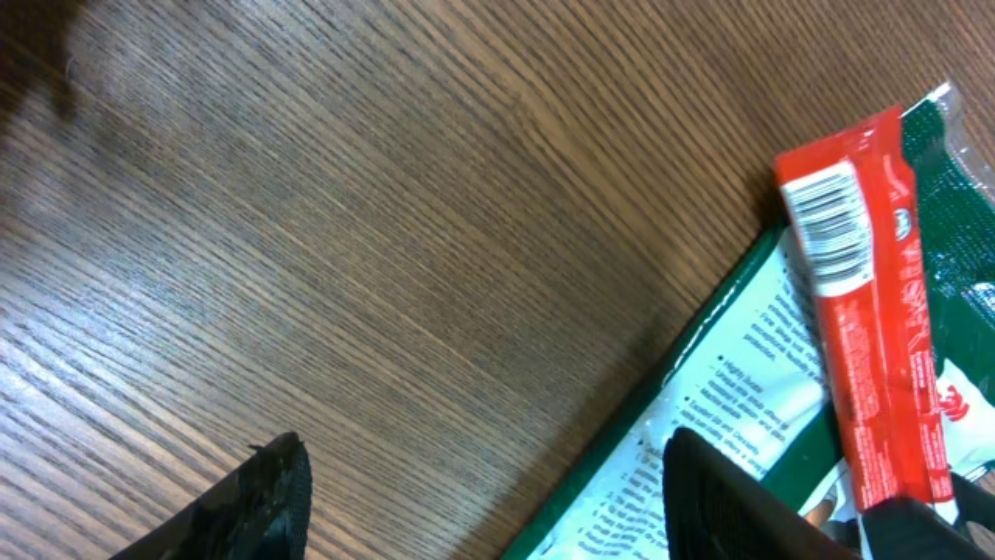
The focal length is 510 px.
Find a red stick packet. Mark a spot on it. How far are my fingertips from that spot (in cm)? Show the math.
Where the fingertips would meet: pixel (494, 460), depth: about 9.5 cm
Red stick packet: pixel (844, 176), depth: about 12.5 cm
Forward = object depth - fingertip depth = 12.5 - 9.5 = 3.0 cm
Right of the fingertips: about 8.8 cm
Down from the fingertips: about -6.0 cm
Straight-line distance = sqrt(forward^2 + right^2 + down^2) = sqrt(3.0^2 + 8.8^2 + (-6.0)^2) = 11.1 cm
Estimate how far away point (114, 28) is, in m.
0.12
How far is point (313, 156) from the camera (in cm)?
12.9
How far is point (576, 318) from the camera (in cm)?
15.0
